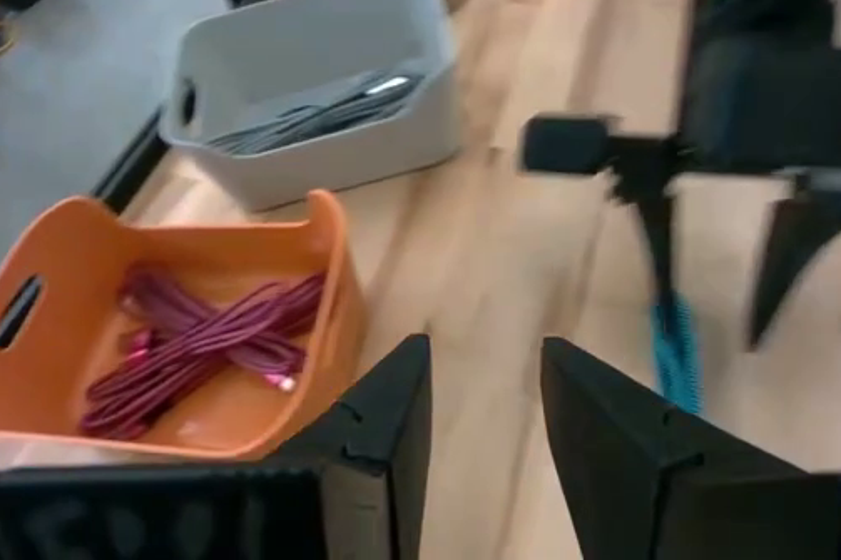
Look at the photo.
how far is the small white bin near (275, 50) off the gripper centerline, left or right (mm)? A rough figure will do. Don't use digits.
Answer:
One hundred forty-five millimetres to the left.
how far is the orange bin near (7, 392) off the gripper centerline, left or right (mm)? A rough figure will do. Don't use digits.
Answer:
Two hundred fifty-one millimetres to the left.
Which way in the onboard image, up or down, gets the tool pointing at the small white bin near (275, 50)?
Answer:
Up.
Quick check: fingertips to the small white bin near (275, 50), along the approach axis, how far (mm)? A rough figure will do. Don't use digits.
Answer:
Three hundred sixty-eight millimetres.
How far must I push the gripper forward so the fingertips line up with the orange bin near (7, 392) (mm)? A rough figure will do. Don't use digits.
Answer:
One hundred fifty-seven millimetres.
